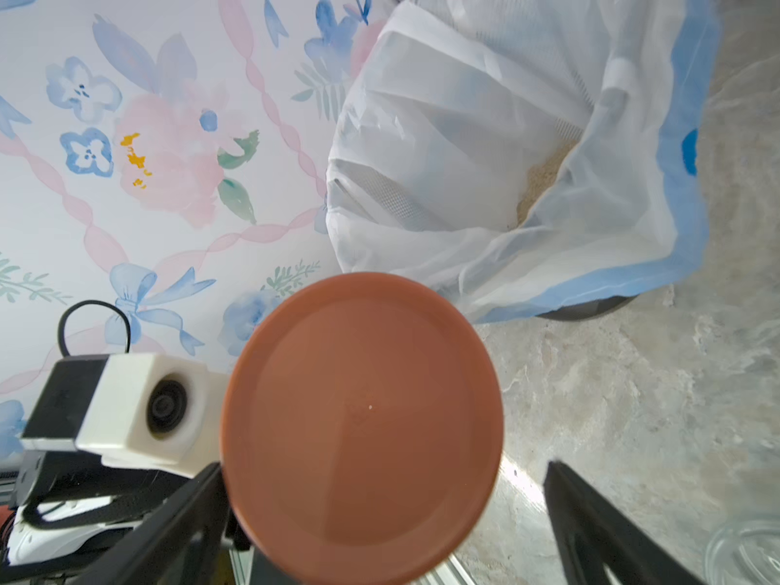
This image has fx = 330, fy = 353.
The lateral and vertical move bringing the gripper in line with the rust-red lid at (362, 417) is 9 millimeters left and 19 millimeters up.
